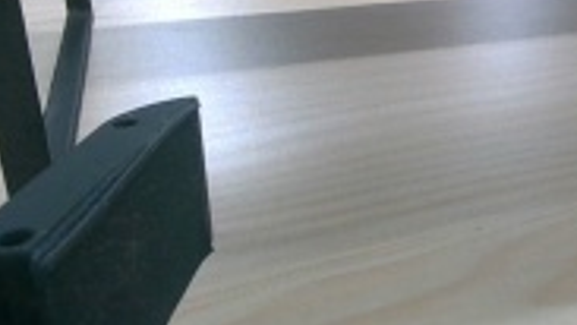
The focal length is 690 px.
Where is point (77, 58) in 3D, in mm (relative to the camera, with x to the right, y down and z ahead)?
(-85, -44, 303)

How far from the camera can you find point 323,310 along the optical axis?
159 millimetres

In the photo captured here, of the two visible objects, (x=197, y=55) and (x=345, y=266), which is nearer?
(x=345, y=266)

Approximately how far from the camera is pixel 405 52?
287 millimetres

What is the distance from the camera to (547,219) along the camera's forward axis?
0.591 ft

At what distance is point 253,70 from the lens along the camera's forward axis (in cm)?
27.6

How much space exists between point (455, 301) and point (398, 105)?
10.2 centimetres

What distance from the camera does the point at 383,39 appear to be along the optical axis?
0.992 feet

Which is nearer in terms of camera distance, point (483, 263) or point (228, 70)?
point (483, 263)

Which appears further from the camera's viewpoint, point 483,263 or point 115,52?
point 115,52

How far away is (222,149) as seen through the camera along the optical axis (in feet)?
0.742

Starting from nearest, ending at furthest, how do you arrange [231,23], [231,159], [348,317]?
[348,317] → [231,159] → [231,23]

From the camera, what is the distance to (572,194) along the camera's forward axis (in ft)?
0.619

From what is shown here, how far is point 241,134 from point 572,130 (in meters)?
0.111

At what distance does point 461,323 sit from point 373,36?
180 millimetres

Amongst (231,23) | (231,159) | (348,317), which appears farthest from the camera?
(231,23)

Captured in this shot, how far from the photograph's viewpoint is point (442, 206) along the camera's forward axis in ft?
0.620

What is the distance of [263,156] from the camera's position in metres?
0.220

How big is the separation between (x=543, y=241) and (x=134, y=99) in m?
0.157

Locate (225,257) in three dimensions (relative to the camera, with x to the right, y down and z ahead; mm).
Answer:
(-14, 23, 180)

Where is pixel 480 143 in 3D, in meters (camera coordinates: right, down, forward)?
(0.062, -0.006, 0.217)

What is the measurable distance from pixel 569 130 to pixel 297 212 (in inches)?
3.89

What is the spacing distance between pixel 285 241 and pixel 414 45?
14.3 centimetres
